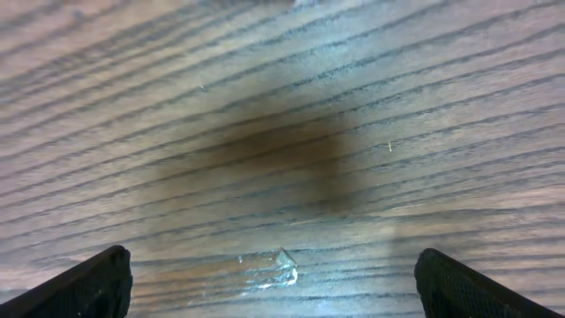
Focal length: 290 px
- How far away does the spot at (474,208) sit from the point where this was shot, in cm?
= 11.5
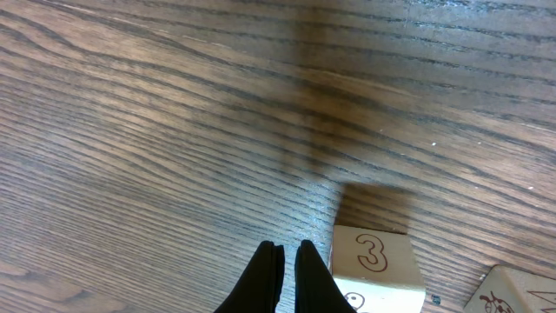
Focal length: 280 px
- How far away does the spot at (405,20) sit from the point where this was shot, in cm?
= 8.8
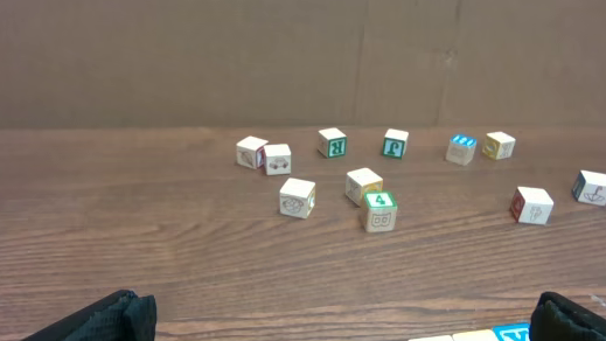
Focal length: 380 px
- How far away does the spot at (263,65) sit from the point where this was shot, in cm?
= 59.1
